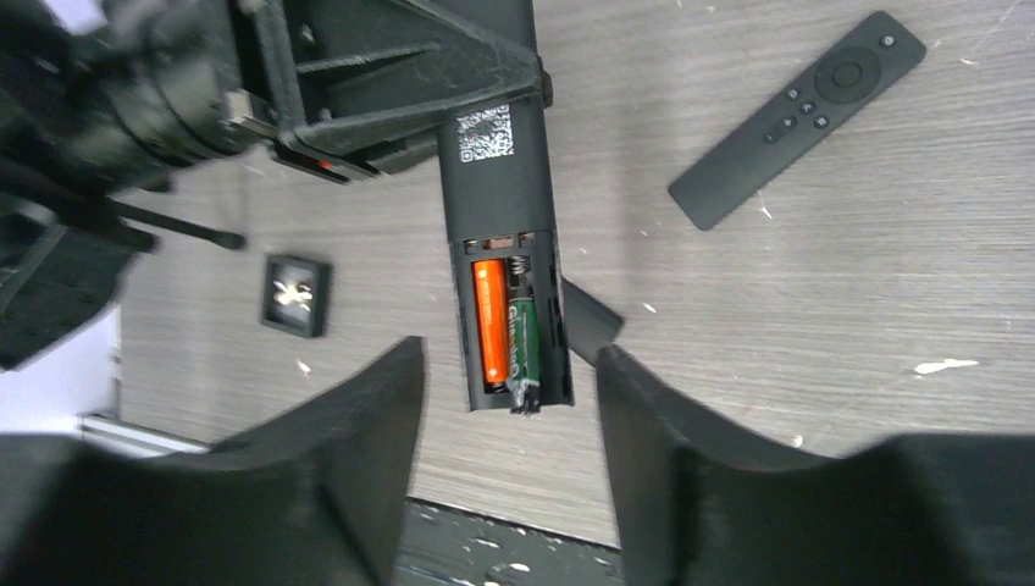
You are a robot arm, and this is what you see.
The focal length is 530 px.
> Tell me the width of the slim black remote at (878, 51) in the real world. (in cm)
3.7cm
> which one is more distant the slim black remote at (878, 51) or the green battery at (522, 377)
the slim black remote
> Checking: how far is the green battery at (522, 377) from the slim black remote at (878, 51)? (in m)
0.282m
